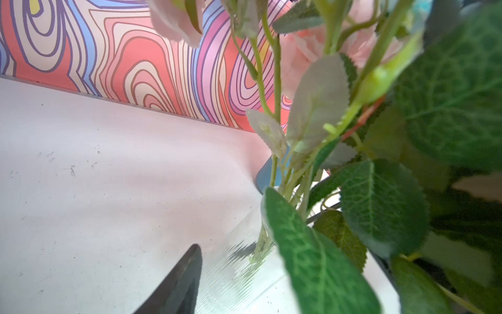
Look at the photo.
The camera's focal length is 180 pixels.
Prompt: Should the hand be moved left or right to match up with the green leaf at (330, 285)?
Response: right

